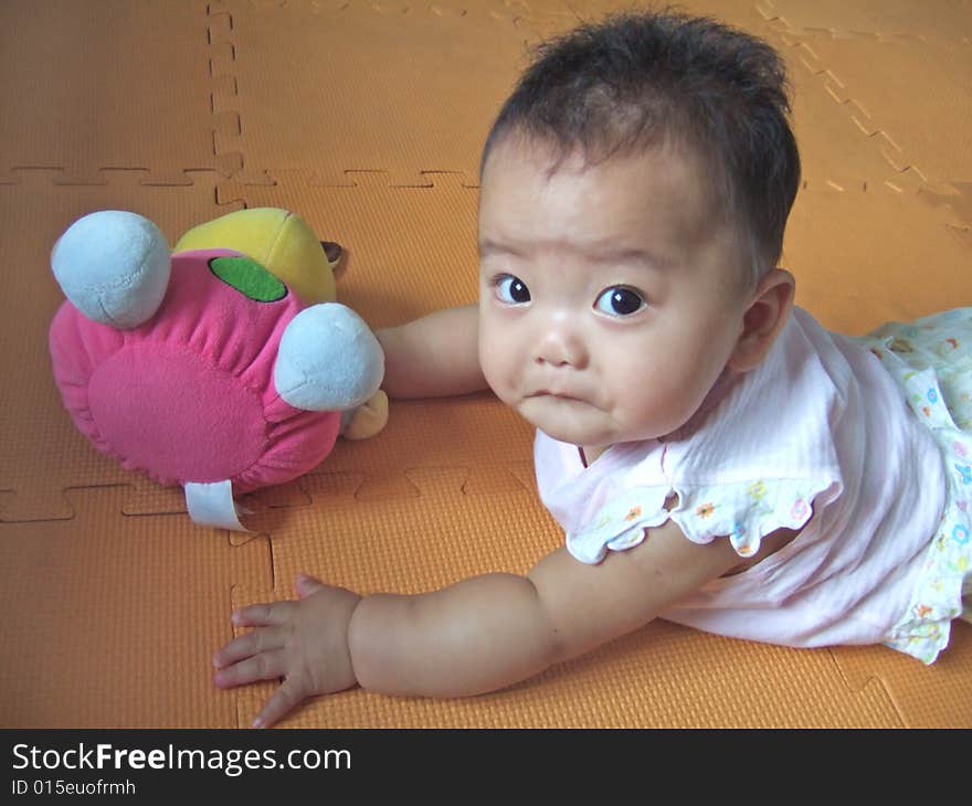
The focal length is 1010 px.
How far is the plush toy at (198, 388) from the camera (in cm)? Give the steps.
Edge pixels: (51, 365), (385, 365)
Physical span ≈ 28.1 cm
Span in the image = 385 − 51 = 334 px
Distance from the camera = focal length × physical span / span in the image = 1010 × 28.1 / 334 = 85.0 cm
